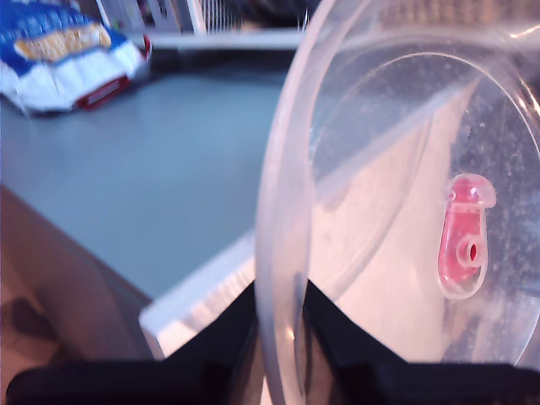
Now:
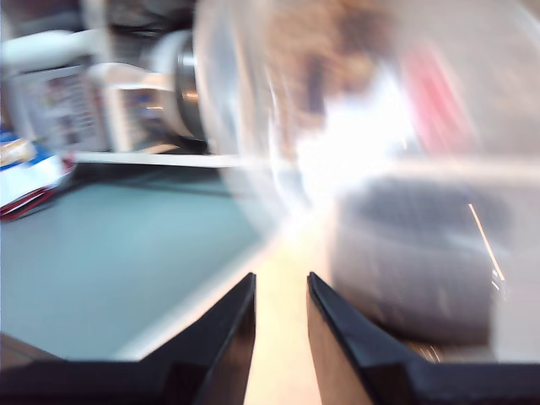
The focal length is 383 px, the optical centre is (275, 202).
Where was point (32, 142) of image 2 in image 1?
[105, 25]
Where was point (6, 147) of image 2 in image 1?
[79, 32]
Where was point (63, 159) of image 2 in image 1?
[138, 45]
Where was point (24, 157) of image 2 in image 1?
[98, 43]
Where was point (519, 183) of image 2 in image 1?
out of view
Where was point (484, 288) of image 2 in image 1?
out of view
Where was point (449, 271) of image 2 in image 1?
out of view
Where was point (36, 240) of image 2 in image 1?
[111, 134]
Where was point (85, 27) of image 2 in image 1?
out of view
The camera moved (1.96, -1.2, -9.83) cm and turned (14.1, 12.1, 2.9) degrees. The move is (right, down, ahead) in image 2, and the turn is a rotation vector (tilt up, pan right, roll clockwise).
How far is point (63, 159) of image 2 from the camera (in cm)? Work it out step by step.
Same point in image 1: (138, 45)
Lens distortion: small
With the camera's turn undone = (138, 45) rotated by (-14.1, -12.1, -2.9) degrees = (45, 146)
Disparity in x = 45 - 63 = -18 px
Pixels from centre = 45 - 275 = -230 px
Depth = (focal length · move right - pixels from centre · move ahead) / disparity = (383 · 1.96 - (-230) · (-9.83)) / (-18) = (750.68 - 2260.9) / (-18) = -1510.22 / (-18) = 83.9 cm
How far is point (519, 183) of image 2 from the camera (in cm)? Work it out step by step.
Same point in image 1: out of view, so can't triangulate
Estimated depth ≈ 66.1 cm
